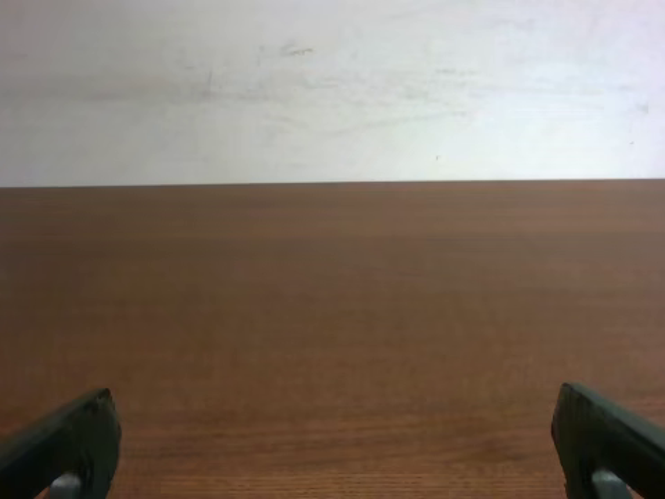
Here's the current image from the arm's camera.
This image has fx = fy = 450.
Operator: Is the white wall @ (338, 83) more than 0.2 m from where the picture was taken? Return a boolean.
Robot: True
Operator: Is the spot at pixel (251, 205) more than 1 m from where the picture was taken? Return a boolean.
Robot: False
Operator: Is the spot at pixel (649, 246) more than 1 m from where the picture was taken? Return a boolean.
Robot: False
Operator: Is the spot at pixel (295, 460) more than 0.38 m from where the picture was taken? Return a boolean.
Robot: False
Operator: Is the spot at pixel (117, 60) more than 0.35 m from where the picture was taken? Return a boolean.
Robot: True
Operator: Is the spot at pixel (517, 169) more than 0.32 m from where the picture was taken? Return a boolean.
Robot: True
